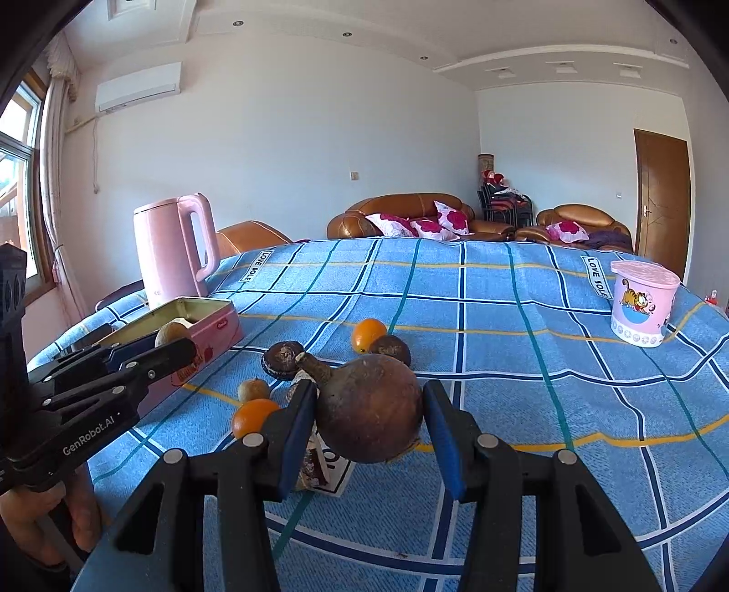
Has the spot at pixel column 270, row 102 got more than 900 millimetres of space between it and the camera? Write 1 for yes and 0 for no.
1
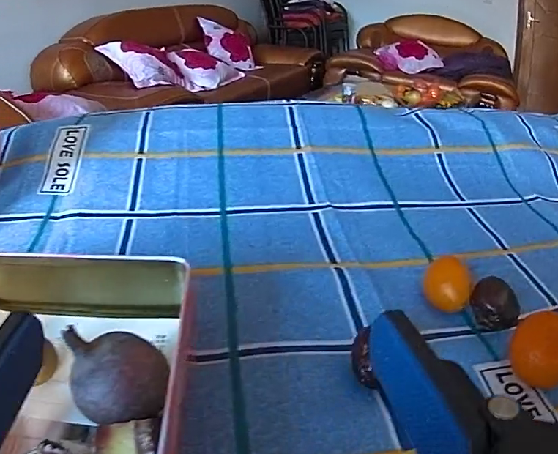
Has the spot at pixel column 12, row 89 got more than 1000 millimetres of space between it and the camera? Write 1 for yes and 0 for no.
1
